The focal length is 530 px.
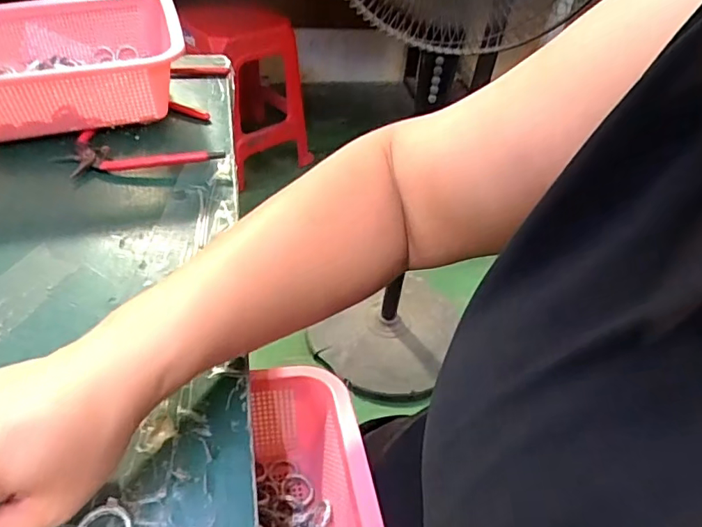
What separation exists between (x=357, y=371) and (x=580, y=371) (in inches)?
38.83

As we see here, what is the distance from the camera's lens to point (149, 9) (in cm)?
53.5

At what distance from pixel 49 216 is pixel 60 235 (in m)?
0.027

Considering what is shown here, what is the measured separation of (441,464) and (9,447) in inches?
6.41

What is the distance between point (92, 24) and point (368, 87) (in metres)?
1.769

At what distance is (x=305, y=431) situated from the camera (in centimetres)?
40.9

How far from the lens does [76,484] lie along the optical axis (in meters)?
0.209

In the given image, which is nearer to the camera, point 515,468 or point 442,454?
point 515,468

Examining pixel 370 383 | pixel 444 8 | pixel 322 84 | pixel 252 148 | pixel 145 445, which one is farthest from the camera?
pixel 322 84

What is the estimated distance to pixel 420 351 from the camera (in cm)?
125.3

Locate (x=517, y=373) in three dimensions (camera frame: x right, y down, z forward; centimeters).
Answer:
(5.7, 3.8, 18.9)

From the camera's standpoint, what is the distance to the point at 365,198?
0.306 metres

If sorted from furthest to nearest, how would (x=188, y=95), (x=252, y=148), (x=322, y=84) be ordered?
(x=322, y=84)
(x=252, y=148)
(x=188, y=95)

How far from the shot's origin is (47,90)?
1.382 feet

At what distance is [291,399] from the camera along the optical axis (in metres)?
0.411

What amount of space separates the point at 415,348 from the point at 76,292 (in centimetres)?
97.6

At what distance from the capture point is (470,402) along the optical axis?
20.7 centimetres

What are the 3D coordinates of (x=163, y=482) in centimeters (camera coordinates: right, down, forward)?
(-9.3, 10.8, 26.1)

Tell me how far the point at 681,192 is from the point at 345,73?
2.142 meters

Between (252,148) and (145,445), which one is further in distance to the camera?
(252,148)

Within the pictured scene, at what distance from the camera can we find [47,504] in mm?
208

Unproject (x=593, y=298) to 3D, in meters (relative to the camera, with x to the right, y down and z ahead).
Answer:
(0.079, 0.011, 0.180)
